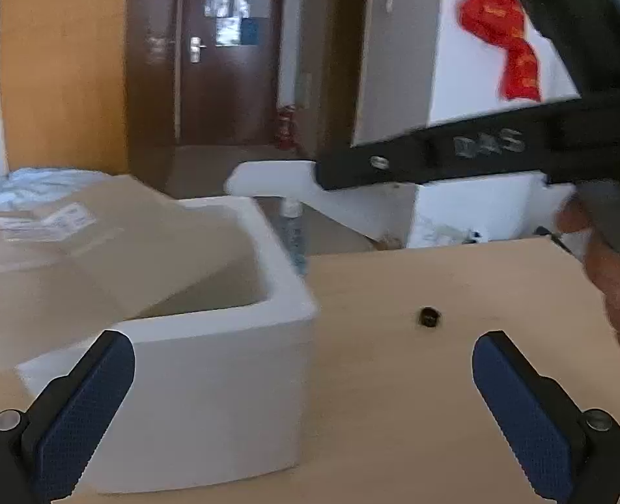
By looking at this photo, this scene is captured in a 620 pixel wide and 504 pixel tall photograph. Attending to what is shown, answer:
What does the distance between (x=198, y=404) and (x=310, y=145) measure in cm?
328.4

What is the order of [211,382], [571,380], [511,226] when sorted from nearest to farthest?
1. [211,382]
2. [571,380]
3. [511,226]

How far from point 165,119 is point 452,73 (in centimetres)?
207.3

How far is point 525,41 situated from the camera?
1429 mm

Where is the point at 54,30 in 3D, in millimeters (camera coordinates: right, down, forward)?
(-990, -831, 1134)

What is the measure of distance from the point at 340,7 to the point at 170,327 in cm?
294.9

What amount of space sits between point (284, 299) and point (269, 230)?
8.7cm

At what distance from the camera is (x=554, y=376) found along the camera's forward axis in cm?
37.4

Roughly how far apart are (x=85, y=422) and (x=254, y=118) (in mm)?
4090

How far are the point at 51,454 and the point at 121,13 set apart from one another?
1.600m

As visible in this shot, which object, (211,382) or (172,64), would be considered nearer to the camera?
(211,382)

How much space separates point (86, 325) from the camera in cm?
18.2

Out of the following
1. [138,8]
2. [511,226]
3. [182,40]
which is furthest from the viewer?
[182,40]

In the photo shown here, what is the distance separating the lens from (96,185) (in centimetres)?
30.3

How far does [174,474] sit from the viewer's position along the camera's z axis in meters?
0.245

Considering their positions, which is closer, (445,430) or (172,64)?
(445,430)

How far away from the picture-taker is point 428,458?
0.295m

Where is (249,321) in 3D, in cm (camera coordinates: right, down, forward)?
(-3.0, 3.5, 19.9)

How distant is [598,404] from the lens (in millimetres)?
329

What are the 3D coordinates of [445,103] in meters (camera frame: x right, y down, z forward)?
(0.587, -0.630, 1.571)

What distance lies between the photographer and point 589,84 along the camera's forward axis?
0.306ft

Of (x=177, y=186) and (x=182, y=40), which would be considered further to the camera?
(x=182, y=40)

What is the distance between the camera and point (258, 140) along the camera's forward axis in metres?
4.012
